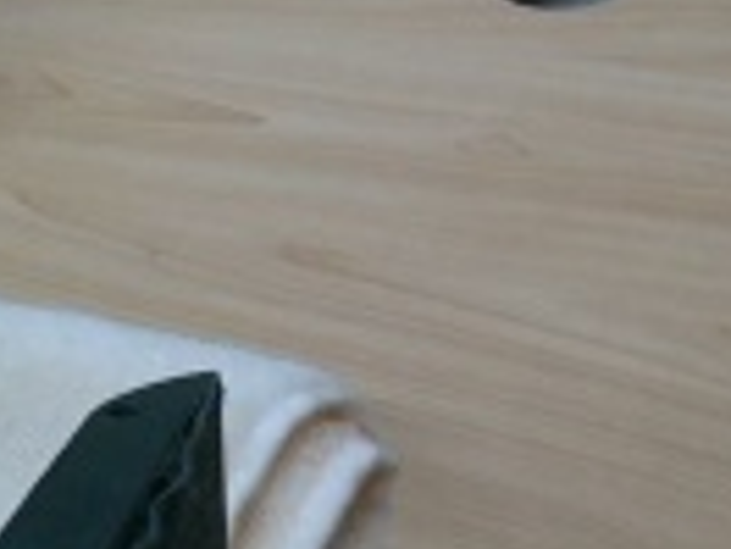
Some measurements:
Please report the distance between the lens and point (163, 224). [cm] It's 34.0 cm away.
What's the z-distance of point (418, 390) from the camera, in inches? Its depth is about 10.9 in.
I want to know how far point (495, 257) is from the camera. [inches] Roughly 12.1 in.
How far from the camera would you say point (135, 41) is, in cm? Roughly 41.8 cm.
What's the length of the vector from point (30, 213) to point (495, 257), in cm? Around 13.7 cm.
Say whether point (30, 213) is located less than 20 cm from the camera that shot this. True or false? False
